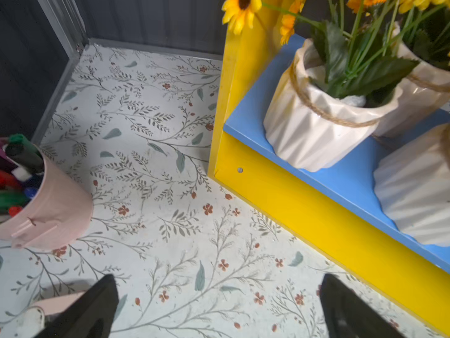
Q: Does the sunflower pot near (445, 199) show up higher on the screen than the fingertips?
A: yes
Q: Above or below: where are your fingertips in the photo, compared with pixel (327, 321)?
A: above
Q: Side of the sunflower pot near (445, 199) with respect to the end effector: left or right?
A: right
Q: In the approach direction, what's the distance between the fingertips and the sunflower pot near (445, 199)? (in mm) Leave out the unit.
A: 64
